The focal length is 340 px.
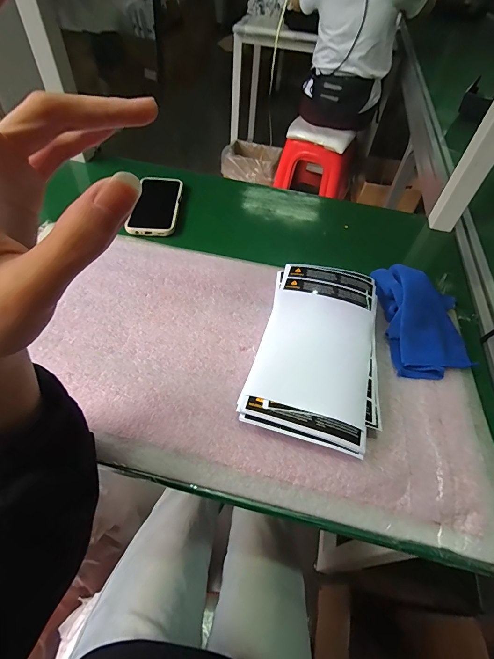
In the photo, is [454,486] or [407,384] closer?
[454,486]

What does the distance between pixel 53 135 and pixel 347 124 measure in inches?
66.37

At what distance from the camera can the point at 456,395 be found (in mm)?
410

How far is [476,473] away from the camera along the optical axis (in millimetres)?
353

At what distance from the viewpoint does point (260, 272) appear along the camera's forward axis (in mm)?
522

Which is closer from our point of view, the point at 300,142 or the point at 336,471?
the point at 336,471

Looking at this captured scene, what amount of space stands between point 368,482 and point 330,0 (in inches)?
65.47

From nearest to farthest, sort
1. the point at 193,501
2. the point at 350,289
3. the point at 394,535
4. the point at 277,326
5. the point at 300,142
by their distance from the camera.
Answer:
1. the point at 394,535
2. the point at 277,326
3. the point at 350,289
4. the point at 193,501
5. the point at 300,142

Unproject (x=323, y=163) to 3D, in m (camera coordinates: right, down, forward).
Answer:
(0.342, -0.745, 1.514)

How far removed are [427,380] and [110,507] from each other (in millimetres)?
661

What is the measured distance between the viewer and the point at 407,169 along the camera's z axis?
1.119 meters

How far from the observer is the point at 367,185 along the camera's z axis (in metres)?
1.662

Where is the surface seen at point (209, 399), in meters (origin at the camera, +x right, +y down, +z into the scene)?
(-0.043, 0.079, 0.381)

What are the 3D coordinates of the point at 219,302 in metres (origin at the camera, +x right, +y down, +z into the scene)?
(-0.039, -0.039, 0.479)

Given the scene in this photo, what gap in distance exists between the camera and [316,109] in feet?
4.785

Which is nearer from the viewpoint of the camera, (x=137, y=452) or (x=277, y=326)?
(x=137, y=452)

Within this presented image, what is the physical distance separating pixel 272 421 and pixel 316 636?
76.5 cm

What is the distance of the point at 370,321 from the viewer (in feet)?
1.409

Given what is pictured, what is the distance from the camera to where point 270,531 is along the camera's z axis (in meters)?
0.539

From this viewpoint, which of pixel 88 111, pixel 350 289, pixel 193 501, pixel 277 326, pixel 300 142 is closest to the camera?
pixel 88 111

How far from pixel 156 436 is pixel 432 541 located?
28.9 centimetres

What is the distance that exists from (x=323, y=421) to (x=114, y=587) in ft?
1.278

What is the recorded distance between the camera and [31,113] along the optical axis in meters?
0.135
